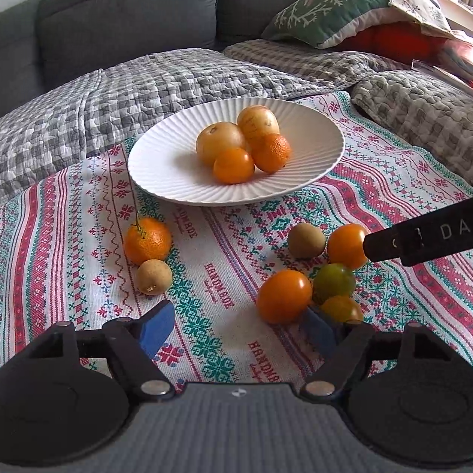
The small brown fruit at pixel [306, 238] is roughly 3 cm across.
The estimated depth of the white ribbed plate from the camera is 26 cm.
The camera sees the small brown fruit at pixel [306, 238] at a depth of 19 cm.
